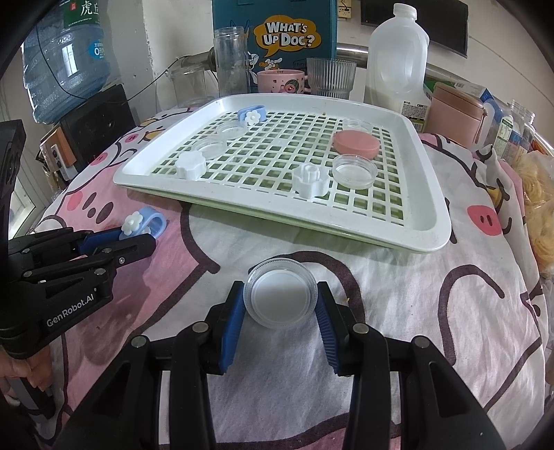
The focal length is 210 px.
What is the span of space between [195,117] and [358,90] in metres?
0.291

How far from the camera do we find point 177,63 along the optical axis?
1.352 feet

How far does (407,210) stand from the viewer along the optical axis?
0.152 meters

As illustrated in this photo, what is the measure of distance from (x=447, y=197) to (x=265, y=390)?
235 millimetres

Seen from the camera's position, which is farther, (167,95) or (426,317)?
(167,95)

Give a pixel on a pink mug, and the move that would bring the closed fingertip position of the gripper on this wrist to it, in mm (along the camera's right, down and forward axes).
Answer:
(282, 81), offset (5, -292, 166)

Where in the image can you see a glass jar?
(231, 61)

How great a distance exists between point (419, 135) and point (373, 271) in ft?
0.825

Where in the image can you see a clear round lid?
[279,299]

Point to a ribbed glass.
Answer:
(331, 78)

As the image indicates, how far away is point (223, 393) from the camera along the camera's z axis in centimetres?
8.5

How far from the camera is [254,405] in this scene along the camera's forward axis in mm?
80

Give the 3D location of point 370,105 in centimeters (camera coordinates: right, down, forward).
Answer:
(13.7, -18.9, 25.4)

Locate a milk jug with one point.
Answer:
[396,55]

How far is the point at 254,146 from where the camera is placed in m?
0.223

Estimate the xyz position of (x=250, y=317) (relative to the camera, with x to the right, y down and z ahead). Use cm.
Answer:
(-1.6, 4.8, 11.4)

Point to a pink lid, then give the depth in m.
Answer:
[357, 141], 0.196 m

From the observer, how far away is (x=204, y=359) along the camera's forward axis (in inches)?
2.46

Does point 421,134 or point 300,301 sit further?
point 421,134

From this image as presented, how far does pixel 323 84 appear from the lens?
0.296 metres

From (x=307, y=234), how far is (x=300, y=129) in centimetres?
16.4

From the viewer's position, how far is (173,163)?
219mm
